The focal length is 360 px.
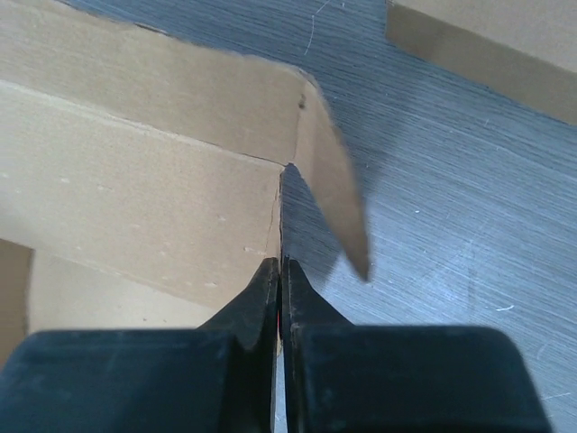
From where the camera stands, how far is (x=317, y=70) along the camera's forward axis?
281 millimetres

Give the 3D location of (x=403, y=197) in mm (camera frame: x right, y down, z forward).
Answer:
(96, -19, 282)

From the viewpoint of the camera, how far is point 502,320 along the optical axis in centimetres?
28.0

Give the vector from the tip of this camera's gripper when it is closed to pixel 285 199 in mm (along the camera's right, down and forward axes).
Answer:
(4, -36, 165)

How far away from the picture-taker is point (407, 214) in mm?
284

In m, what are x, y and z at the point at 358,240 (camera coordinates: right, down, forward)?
(0.063, 0.017, 0.299)

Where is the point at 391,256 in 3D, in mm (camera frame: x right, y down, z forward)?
(90, 30, 296)

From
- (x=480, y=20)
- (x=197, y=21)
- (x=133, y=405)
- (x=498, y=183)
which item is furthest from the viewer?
(x=197, y=21)

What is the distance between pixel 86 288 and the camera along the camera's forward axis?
0.35 metres

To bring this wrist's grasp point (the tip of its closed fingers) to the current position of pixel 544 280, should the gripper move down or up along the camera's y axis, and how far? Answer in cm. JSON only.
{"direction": "down", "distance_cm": 2.8}

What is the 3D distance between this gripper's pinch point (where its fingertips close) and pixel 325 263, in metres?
0.17

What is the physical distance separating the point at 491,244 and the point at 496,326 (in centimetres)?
6.9

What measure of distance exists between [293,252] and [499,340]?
0.29 m

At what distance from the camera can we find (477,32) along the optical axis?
191mm

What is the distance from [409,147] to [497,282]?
4.97 inches

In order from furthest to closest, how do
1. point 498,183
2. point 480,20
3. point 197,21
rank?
point 197,21 → point 498,183 → point 480,20

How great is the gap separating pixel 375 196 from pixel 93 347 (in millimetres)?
274

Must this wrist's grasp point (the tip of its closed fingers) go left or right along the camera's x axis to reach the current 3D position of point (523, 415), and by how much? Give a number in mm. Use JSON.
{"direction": "right", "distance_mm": 22}

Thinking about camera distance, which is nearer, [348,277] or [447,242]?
[447,242]

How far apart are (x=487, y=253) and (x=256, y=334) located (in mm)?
259

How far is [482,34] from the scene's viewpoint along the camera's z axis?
19.0 centimetres

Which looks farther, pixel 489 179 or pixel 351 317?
pixel 351 317

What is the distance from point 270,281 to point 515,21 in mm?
191

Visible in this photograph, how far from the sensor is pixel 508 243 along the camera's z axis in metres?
0.27

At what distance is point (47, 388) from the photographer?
3.1 cm

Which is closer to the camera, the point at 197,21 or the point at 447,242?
the point at 447,242

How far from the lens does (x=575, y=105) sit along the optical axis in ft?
0.69
